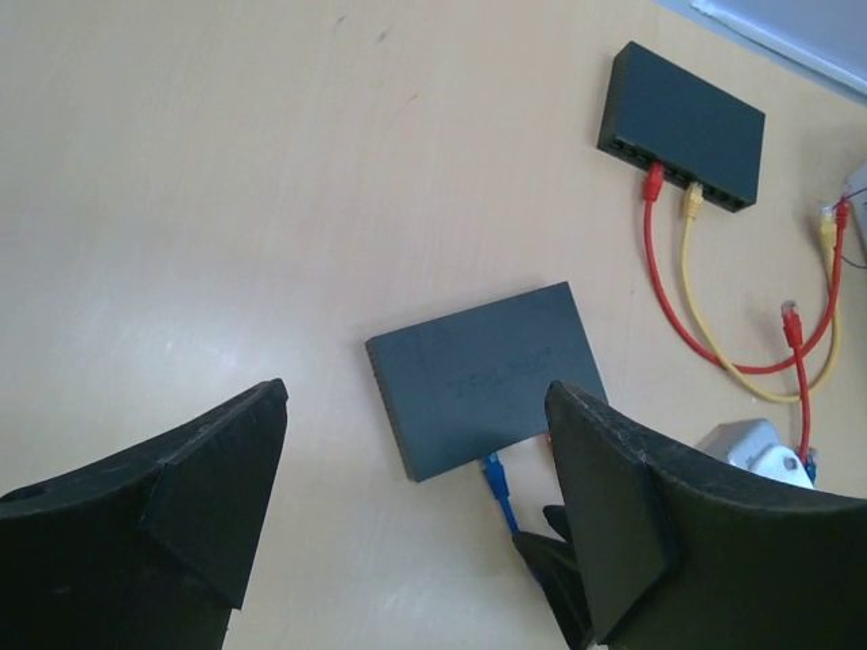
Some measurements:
- fingertips—the yellow plug at pixel x=694, y=197 distance?
- 41.1 centimeters
- How far should you strafe to line up with the red plug at pixel x=654, y=179?
- 19.3 centimeters right
- How far across, left or right, is the black TP-LINK switch from the jaws?
- 20.7 centimeters right
- distance camera the red plug at pixel x=654, y=179
- 45.1 centimeters
- How far ahead, along the approach direction, is the black TP-LINK switch from the gripper fingers?
- 35.2 centimeters
